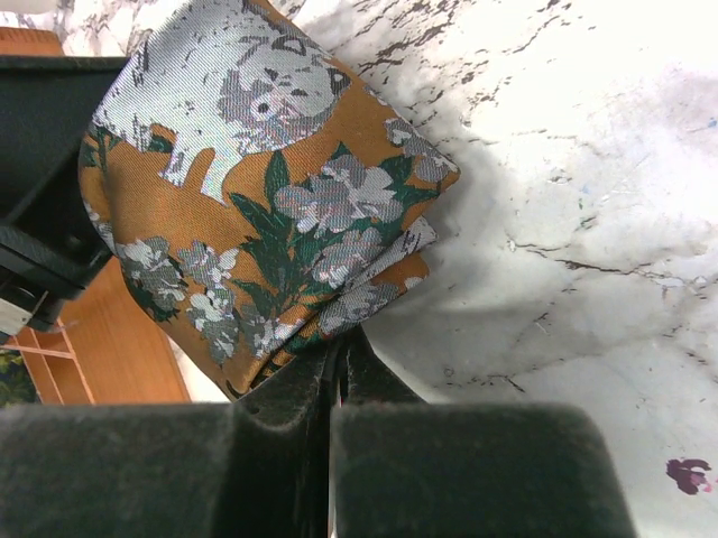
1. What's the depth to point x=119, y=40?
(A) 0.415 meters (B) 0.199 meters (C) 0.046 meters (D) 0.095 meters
(B)
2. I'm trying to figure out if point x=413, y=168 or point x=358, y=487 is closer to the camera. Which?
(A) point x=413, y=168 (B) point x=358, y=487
(B)
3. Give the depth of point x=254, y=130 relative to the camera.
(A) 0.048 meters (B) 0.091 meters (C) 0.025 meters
(B)
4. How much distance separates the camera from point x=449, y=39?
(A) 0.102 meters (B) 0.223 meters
(A)
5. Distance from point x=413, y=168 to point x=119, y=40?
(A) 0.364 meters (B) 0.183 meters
(B)
